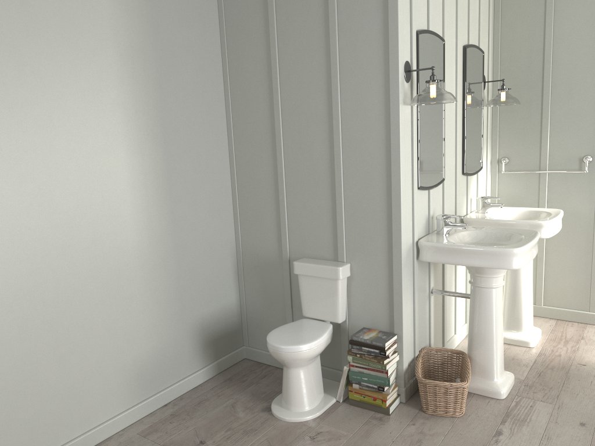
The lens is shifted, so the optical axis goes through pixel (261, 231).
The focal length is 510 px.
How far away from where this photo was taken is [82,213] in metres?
2.55

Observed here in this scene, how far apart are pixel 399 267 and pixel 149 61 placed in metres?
1.76

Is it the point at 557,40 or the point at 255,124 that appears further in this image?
the point at 557,40

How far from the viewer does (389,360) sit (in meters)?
2.76

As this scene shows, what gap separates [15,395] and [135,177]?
1.21 metres

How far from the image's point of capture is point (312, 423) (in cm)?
275

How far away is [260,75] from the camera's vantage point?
3101 mm

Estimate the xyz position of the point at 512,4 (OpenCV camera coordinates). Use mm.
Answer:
(1836, -1660, 3758)

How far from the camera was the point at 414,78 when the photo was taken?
2705 millimetres

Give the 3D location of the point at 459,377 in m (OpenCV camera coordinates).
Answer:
(1.16, 0.86, 3.02)

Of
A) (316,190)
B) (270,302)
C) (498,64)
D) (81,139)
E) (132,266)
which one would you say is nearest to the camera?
(81,139)

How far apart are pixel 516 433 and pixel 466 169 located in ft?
5.63

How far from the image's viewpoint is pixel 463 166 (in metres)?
3.46

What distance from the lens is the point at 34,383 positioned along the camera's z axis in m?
2.40

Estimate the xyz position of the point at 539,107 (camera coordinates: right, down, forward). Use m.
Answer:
(2.04, -0.91, 3.77)

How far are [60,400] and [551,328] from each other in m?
3.36

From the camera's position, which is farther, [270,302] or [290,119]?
[270,302]

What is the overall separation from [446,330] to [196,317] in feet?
5.39

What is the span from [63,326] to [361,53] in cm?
205

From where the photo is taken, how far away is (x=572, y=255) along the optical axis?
381 centimetres

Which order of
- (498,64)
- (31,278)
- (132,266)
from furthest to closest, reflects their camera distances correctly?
(498,64) → (132,266) → (31,278)

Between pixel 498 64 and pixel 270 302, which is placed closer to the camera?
pixel 270 302

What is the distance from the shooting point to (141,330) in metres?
2.88
